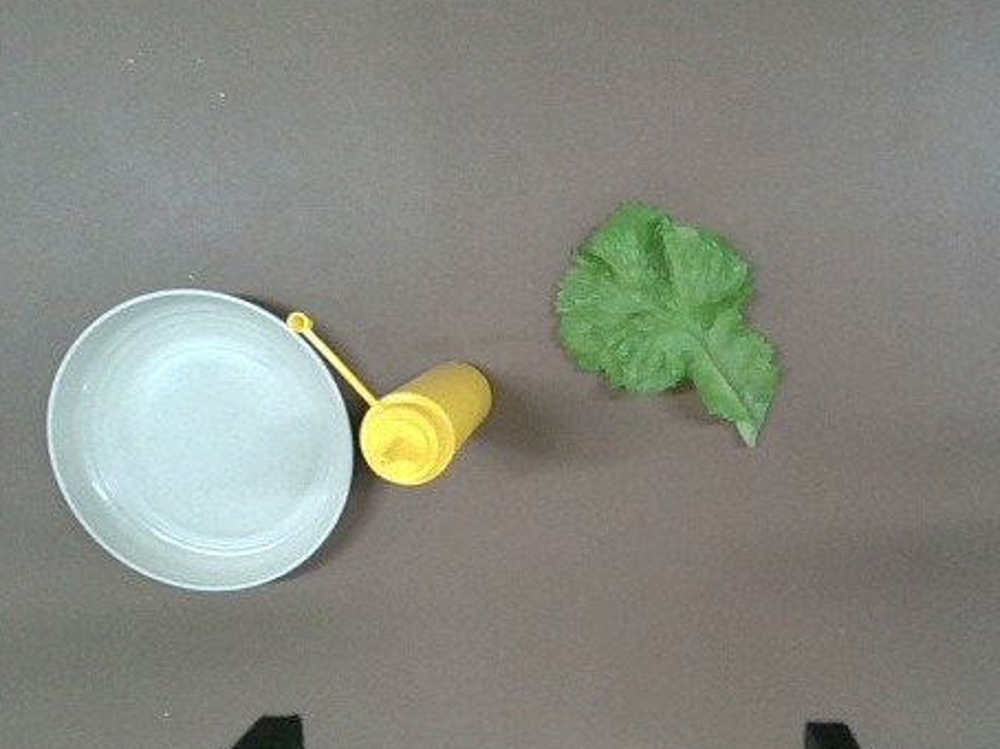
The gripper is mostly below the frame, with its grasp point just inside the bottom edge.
Q: Does the leaf lie left or right of the jaws?
A: right
Q: Distance of the leaf from the lens (cm)? Leave out the unit.
A: 53.7
Q: To have my jaws aim straight at the leaf, which way in my camera view: up or down?
A: up
